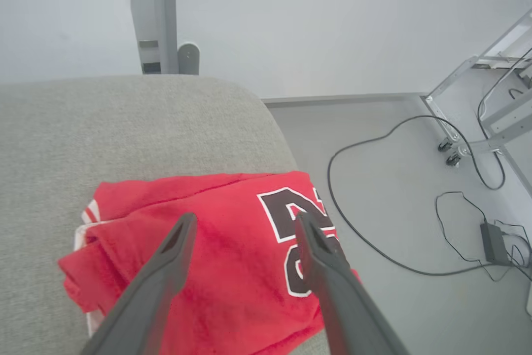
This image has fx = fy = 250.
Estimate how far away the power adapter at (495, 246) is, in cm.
70.3
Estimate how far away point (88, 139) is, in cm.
26.1
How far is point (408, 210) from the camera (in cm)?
70.0
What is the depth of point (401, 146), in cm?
81.7
